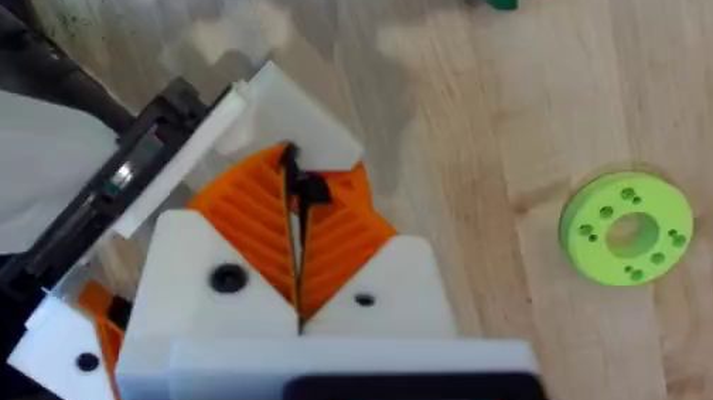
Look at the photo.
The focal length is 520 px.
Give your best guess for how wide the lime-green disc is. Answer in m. about 0.091 m
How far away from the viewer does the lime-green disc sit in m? about 0.395 m
